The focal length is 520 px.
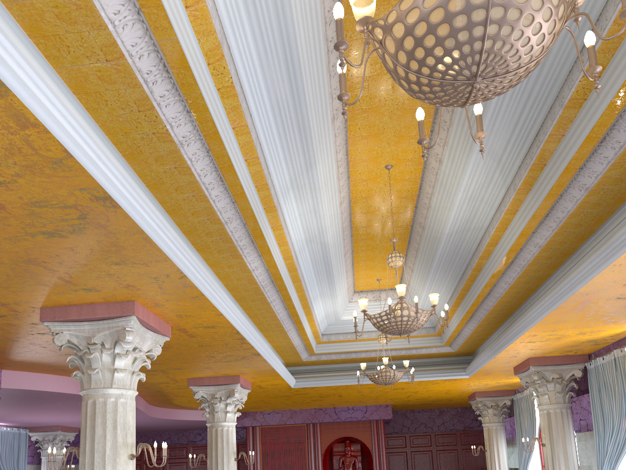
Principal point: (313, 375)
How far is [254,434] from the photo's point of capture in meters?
17.1

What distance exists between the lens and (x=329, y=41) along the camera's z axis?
4.17 metres

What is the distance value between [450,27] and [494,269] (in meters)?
5.44

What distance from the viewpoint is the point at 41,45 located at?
2874mm

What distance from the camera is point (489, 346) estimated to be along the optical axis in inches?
389

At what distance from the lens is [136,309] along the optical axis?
5.49m

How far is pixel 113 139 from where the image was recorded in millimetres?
3706

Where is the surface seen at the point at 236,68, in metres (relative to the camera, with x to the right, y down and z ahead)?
(-0.54, -2.20, 3.74)

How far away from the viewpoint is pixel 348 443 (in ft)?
56.1

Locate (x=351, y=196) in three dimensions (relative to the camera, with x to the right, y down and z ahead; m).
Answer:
(0.51, -2.37, 6.92)

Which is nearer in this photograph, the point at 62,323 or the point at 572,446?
the point at 62,323

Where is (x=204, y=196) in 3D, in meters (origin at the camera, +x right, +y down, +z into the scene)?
(-0.94, -1.55, 4.54)

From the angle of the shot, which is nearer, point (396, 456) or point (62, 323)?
point (62, 323)

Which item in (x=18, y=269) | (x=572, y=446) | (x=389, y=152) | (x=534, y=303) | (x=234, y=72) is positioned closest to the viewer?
(x=234, y=72)

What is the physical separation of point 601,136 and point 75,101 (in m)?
3.84

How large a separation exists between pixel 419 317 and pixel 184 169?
2863mm

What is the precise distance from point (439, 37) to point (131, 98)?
223 centimetres

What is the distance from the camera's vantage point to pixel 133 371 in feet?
19.3

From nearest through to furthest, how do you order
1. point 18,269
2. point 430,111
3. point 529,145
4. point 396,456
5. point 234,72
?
point 234,72 → point 18,269 → point 529,145 → point 430,111 → point 396,456

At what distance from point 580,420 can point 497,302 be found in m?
3.79

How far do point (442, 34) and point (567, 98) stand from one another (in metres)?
2.74

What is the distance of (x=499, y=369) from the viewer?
35.6 feet
